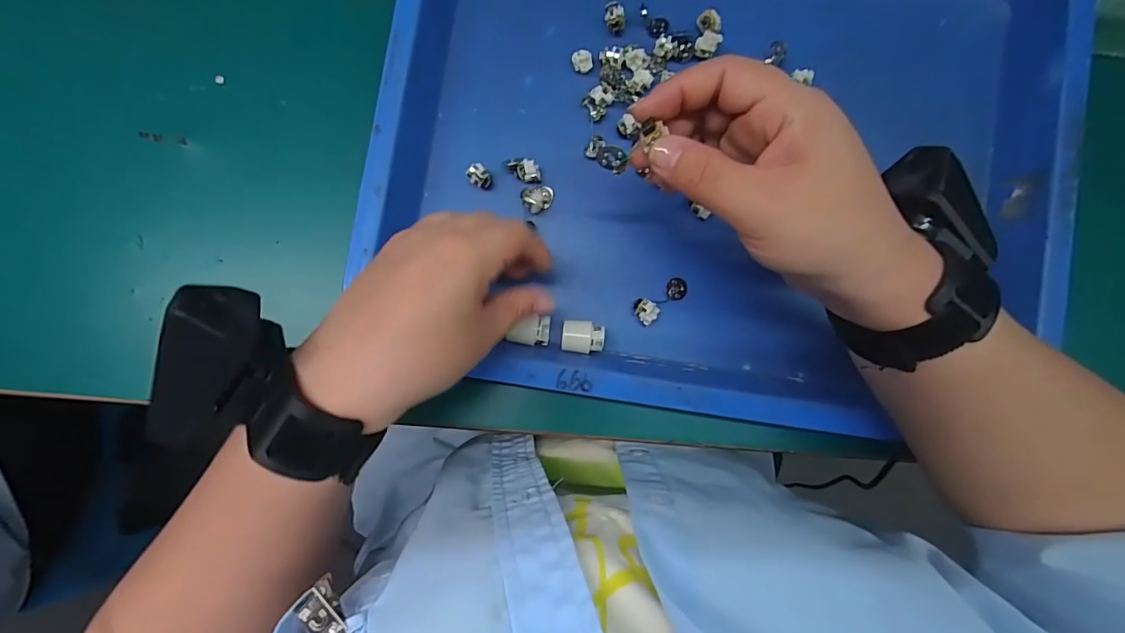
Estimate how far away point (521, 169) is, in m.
0.31
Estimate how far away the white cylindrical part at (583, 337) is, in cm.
31.0
